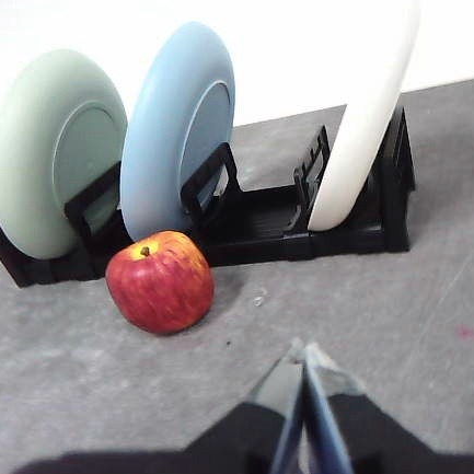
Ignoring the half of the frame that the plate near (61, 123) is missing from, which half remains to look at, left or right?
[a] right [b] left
[b]
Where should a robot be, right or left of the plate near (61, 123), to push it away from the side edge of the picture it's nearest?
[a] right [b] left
[b]
